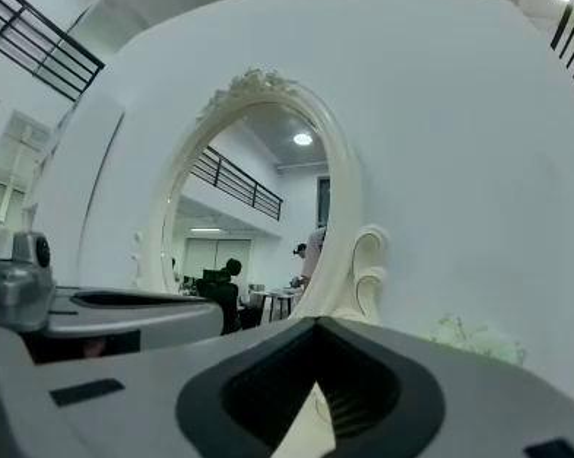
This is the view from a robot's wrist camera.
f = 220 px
Am I right that pixel (164,56) is closer to the camera than pixel (338,133), or not? Reply YES or NO.
NO
Pixel (295,0) from pixel (285,133), distance, in mm?
773
Is pixel (295,0) or pixel (178,229) the nearer one?
pixel (178,229)
Compute the depth of pixel (500,88) in camera coordinates. Use mm.
298
ok so pixel (285,133) and pixel (384,318), which one is further away from the camera in this shot
pixel (285,133)
Distance from pixel (338,133) to pixel (384,318), in mm?
330
